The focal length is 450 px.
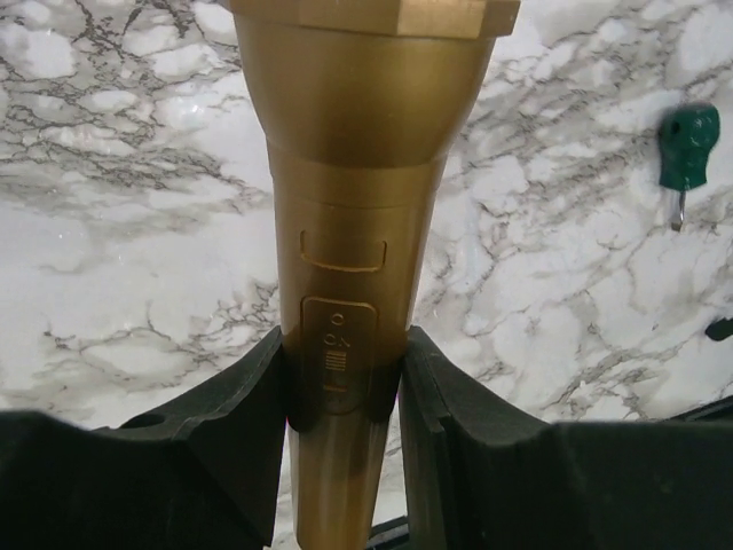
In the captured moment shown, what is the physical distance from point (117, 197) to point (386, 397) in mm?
203

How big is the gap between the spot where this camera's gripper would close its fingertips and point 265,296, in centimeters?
14.3

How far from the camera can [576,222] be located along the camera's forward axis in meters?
0.334

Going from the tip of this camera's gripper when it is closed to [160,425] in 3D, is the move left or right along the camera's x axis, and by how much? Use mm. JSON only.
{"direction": "left", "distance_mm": 27}

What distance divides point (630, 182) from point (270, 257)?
27.3 cm

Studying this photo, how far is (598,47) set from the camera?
0.980 feet

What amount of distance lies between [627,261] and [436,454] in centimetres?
35.6

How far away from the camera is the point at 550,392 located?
0.376 m

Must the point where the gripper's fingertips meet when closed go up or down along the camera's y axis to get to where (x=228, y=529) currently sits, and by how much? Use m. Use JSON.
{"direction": "down", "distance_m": 0.023}

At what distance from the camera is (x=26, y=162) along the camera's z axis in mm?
224

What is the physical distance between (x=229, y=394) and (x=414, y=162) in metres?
0.056

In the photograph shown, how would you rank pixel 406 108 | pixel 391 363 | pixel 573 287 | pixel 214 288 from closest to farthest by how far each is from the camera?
pixel 406 108 → pixel 391 363 → pixel 214 288 → pixel 573 287

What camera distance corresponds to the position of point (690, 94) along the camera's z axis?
332 mm

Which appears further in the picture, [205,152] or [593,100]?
[593,100]

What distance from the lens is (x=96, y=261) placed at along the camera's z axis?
0.246m

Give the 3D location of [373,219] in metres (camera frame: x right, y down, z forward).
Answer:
(0.001, -0.011, 0.081)

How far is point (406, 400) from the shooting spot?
0.361ft

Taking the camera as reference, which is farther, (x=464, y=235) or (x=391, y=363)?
(x=464, y=235)

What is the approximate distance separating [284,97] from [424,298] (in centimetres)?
25.3

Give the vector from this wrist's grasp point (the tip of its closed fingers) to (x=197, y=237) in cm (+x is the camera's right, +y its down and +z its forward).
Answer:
(-9.3, -4.3, 10.9)

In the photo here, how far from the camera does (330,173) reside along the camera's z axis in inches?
3.00

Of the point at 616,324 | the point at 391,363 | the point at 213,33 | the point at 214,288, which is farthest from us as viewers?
the point at 616,324

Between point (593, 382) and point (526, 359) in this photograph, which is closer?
point (526, 359)

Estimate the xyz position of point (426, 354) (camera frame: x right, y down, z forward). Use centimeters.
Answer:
(1.4, 1.9, 11.3)

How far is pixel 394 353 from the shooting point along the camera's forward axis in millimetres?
106

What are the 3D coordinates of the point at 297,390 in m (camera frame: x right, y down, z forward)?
(-0.018, 0.027, 0.112)

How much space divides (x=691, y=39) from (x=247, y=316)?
36.5 centimetres
